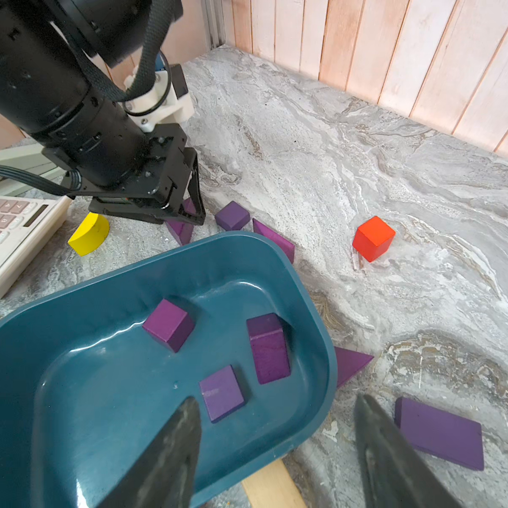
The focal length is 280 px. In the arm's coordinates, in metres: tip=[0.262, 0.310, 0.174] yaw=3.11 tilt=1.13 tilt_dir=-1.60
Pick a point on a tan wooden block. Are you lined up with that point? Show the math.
Tan wooden block: at (274, 483)
Where the gripper would land, going straight down: (284, 447)
Gap right in the image ≈ -0.007 m
Gap up in the image ≈ -0.015 m
Image right, in the arm's axes = (cos(yaw), sin(yaw)) = (cos(3.11), sin(3.11)) = (-1.000, 0.032)
Image up, in the arm's axes = (-sin(yaw), cos(yaw)) = (-0.032, -1.000)
Move = gap right * image right + gap up * image up = -0.007 * (-1.000, 0.032) + (-0.015) * (-0.032, -1.000) = (0.007, 0.015) m
New position = tip + move = (0.262, 0.310) + (0.007, 0.015) = (0.269, 0.325) m
Distance to move = sqrt(0.007^2 + 0.015^2) = 0.017 m
Lined up (within 0.02 m)? 0.017 < 0.02, so yes
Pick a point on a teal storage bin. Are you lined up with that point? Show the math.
Teal storage bin: at (89, 395)
Where the gripper would land, going straight down: (284, 447)
Gap right in the image ≈ -0.170 m
Gap up in the image ≈ 0.041 m
Image right, in the arm's axes = (cos(yaw), sin(yaw)) = (cos(3.11), sin(3.11)) = (-1.000, 0.032)
Image up, in the arm's axes = (-sin(yaw), cos(yaw)) = (-0.032, -1.000)
Move = gap right * image right + gap up * image up = -0.170 * (-1.000, 0.032) + 0.041 * (-0.032, -1.000) = (0.169, -0.046) m
New position = tip + move = (0.262, 0.310) + (0.169, -0.046) = (0.431, 0.264) m
Distance to move = sqrt(0.169^2 + (-0.046)^2) = 0.175 m
Lined up (within 0.02 m)? 0.175 >= 0.02, so no
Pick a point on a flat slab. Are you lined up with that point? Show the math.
Flat slab: at (438, 434)
Where the gripper would land, going straight down: (284, 447)
Gap right in the image ≈ 0.120 m
Gap up in the image ≈ 0.014 m
Image right, in the arm's axes = (cos(yaw), sin(yaw)) = (cos(3.11), sin(3.11)) = (-1.000, 0.032)
Image up, in the arm's axes = (-sin(yaw), cos(yaw)) = (-0.032, -1.000)
Move = gap right * image right + gap up * image up = 0.120 * (-1.000, 0.032) + 0.014 * (-0.032, -1.000) = (-0.120, -0.010) m
New position = tip + move = (0.262, 0.310) + (-0.120, -0.010) = (0.142, 0.300) m
Distance to move = sqrt((-0.120)^2 + (-0.010)^2) = 0.120 m
Lined up (within 0.02 m)? 0.120 >= 0.02, so no
